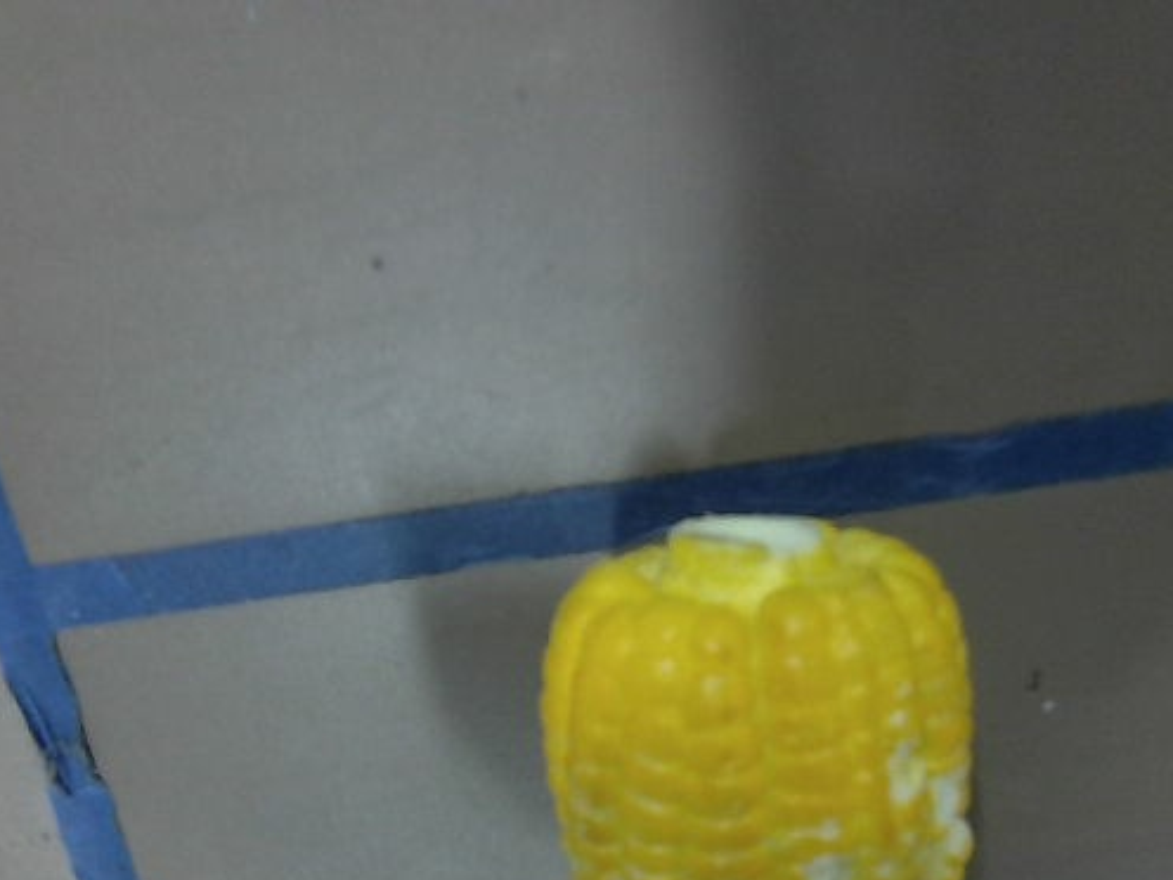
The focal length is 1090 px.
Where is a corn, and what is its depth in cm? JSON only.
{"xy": [760, 696], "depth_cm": 12.4}
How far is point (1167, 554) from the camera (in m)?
0.183
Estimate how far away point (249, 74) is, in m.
0.159
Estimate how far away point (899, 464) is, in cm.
17.7
